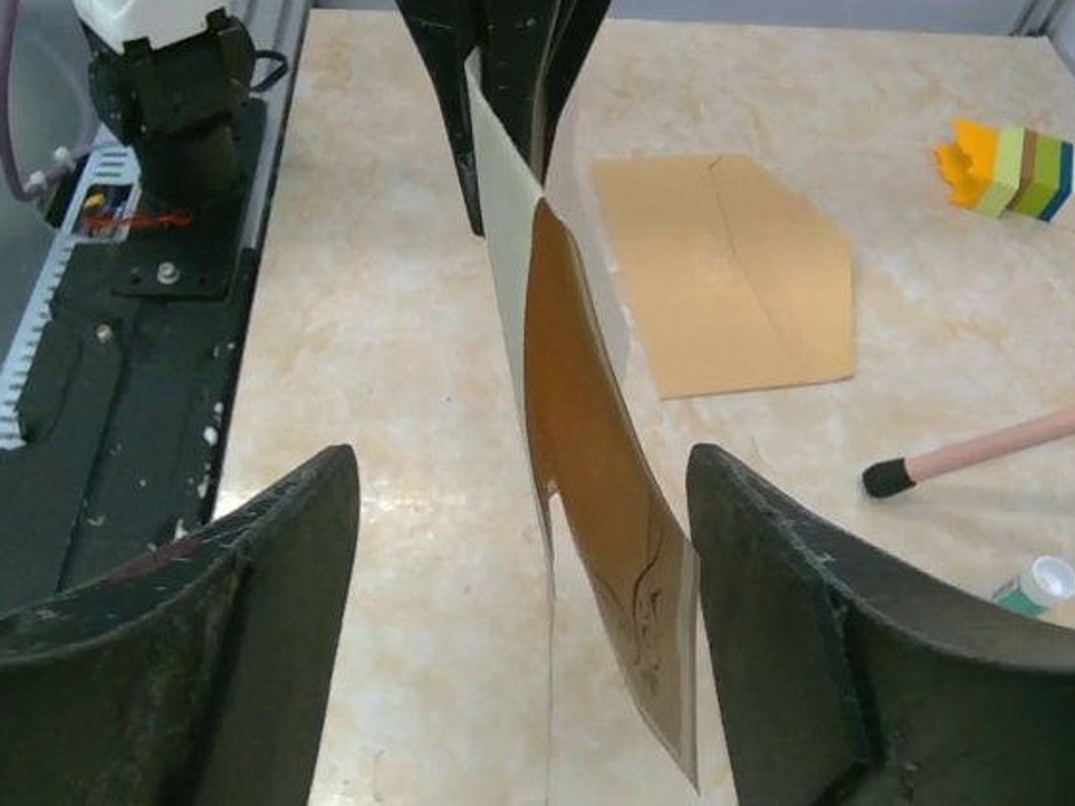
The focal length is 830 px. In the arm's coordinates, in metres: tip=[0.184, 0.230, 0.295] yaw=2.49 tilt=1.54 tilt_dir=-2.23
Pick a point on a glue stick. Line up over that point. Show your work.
Glue stick: pixel (1045, 584)
Spot straight below the gripper: (458, 786)
Gap right in the picture: about 0.259 m
Gap up in the picture: about 0.071 m
Picture right, in the arm's axes = (cos(yaw), sin(yaw)) = (cos(2.49), sin(2.49)) = (-0.795, 0.606)
Picture up, in the arm's axes = (-sin(yaw), cos(yaw)) = (-0.606, -0.795)
Move = gap right * picture right + gap up * picture up = 0.259 * (-0.795, 0.606) + 0.071 * (-0.606, -0.795) = (-0.249, 0.101) m
New position = tip + move = (0.184, 0.230) + (-0.249, 0.101) = (-0.065, 0.331) m
Length of the move = sqrt((-0.249)^2 + 0.101^2) = 0.269 m
Already lined up (within 0.02 m)? 0.269 >= 0.02, so no
